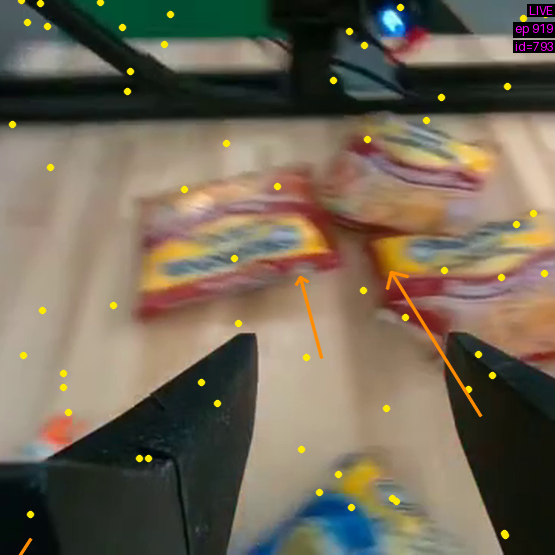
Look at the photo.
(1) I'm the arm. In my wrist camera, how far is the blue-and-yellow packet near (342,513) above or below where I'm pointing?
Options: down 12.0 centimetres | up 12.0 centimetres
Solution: down 12.0 centimetres
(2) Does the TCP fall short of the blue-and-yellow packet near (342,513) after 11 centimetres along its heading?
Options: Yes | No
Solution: No
